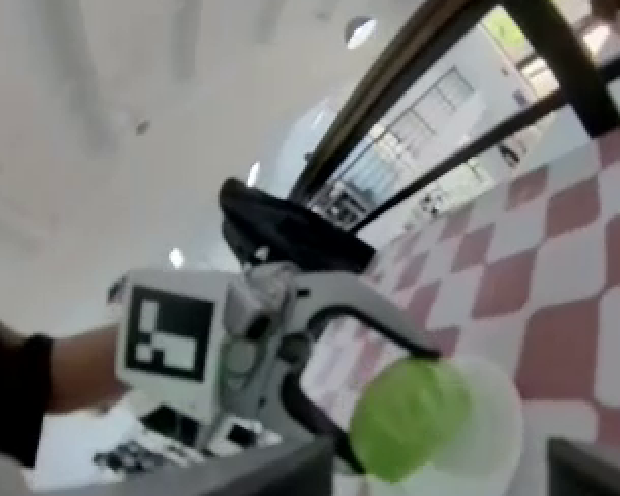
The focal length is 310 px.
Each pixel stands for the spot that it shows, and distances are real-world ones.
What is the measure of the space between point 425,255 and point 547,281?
10.69 inches

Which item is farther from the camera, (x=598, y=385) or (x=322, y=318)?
(x=322, y=318)

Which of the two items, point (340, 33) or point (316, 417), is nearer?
point (316, 417)

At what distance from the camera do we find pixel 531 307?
20.6 cm

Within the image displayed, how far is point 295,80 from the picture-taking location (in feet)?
16.44

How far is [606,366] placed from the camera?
0.12m

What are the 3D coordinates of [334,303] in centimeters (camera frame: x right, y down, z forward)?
(1.5, 3.7, 20.7)

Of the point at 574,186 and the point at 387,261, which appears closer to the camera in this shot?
the point at 574,186

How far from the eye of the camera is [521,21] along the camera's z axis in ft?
0.99

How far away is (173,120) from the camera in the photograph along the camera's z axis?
434.3 centimetres

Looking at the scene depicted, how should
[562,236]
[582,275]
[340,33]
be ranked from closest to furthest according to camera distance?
[582,275] < [562,236] < [340,33]

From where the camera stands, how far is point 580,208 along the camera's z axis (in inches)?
8.83

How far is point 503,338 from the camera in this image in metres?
0.21

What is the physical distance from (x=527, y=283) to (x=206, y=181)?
5021mm

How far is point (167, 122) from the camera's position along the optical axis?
4309 millimetres

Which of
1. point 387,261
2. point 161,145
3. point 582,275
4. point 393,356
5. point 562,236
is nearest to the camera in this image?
point 582,275

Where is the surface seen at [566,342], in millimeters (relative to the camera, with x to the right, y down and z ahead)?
(173, 64, 154)

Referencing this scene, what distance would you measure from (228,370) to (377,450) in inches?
4.41

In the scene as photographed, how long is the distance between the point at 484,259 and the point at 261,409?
0.930 feet

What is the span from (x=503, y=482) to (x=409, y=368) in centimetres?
9.6

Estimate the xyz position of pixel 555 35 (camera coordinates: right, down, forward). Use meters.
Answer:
(0.285, -0.300, 0.280)

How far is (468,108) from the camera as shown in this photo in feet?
19.32

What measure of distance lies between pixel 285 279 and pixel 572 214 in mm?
277
